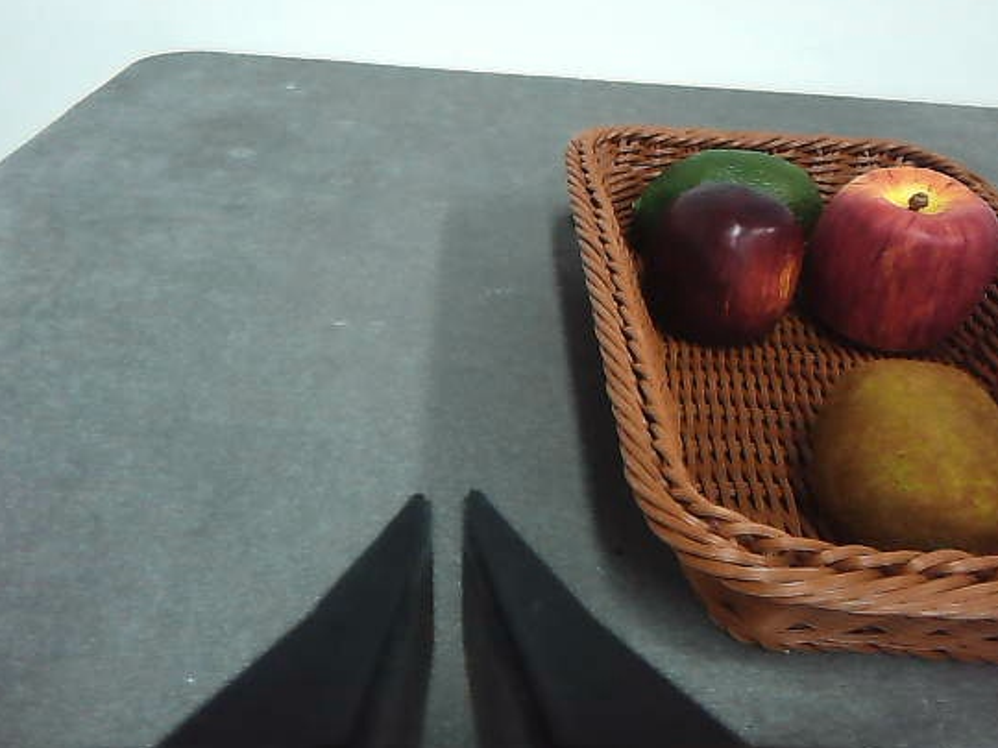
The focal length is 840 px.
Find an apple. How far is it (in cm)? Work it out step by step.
Location: (904, 250)
Opposite edges: (859, 343), (943, 174)
Size in pixels = √((943 - 859)² + (343 - 174)²) = 189 px
Real size ≈ 7.8 cm
Depth = focal length · real size / size in pixels = 840 · 7.8 / 189 = 34.7 cm
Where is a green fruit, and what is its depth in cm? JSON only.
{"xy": [917, 468], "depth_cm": 23.7}
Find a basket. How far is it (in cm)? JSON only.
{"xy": [712, 418], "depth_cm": 31.4}
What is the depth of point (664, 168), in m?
0.430
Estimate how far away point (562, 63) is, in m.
0.702
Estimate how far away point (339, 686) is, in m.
0.075
